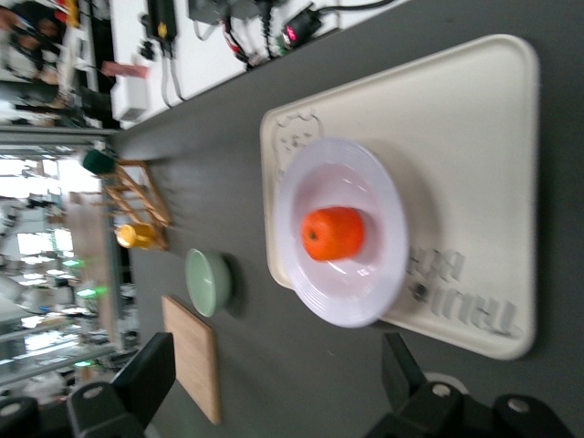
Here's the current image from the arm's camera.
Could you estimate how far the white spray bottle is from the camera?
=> No white spray bottle visible
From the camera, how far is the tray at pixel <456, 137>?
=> 31.9cm
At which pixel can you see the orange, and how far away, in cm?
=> <333, 233>, 38.9cm
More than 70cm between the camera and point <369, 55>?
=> No
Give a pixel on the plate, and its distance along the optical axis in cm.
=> <356, 292>, 41.3cm
